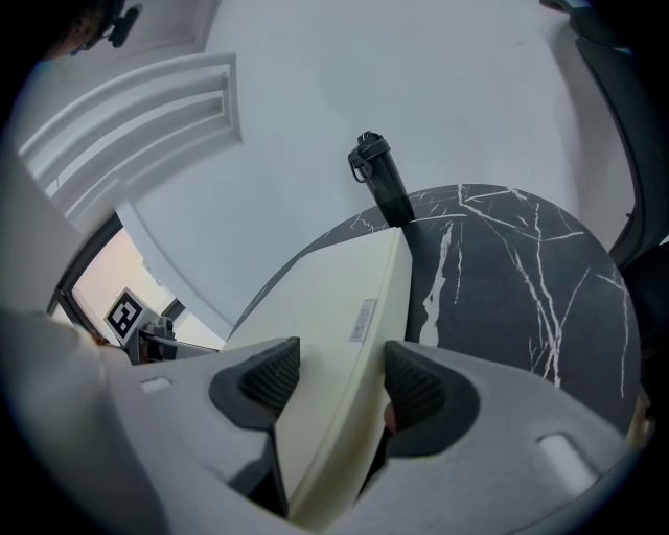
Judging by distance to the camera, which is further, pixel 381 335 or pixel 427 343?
pixel 427 343

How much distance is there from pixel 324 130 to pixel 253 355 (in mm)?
927

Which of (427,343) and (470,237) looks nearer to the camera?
(427,343)

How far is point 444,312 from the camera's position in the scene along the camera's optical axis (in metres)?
0.147

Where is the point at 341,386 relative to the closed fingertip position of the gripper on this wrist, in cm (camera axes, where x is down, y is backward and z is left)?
(1.9, 2.8, -0.9)

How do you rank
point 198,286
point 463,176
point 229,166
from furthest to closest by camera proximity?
point 229,166 > point 198,286 > point 463,176

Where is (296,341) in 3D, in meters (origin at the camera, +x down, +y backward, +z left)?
(0.051, -0.095, 0.027)

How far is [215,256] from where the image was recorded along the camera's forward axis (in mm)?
917

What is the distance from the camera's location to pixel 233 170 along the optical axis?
99.6 centimetres

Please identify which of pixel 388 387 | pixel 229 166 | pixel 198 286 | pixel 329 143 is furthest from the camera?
pixel 229 166

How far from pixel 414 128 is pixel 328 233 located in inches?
21.90

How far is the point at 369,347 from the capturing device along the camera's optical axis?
0.295ft

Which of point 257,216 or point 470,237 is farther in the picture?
point 257,216

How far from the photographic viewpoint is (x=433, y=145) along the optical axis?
1.535 feet

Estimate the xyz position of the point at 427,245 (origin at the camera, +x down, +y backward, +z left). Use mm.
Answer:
(-32, -252, -156)

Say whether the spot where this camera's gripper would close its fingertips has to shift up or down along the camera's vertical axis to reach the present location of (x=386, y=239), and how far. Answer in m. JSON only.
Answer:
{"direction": "up", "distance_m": 0.077}

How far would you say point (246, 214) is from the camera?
105.6cm

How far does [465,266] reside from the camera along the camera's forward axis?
172mm

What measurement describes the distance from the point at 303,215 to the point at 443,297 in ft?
3.556

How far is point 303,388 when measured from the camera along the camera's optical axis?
0.279ft

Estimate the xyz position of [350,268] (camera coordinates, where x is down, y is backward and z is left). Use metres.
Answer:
(0.004, -0.149, -0.013)

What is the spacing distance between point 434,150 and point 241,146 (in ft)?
4.610

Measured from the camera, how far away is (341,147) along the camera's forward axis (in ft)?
2.206

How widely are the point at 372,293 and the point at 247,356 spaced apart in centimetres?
9.1

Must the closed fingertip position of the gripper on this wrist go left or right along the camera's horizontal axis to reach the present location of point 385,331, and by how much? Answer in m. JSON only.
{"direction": "right", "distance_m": 0.041}

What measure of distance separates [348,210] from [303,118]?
0.572m

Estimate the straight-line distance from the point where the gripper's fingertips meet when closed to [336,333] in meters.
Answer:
0.007
